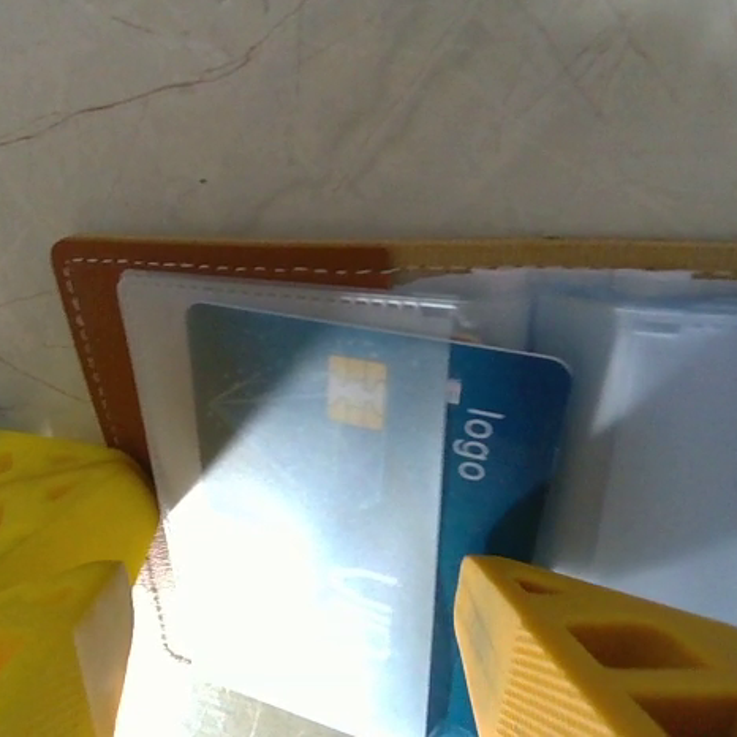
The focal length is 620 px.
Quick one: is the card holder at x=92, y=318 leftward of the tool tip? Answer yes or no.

yes

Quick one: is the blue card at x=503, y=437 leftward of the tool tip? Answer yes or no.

no

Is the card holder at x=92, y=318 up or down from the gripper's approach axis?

up

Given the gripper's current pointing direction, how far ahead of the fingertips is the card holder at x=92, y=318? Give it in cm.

3.1 cm

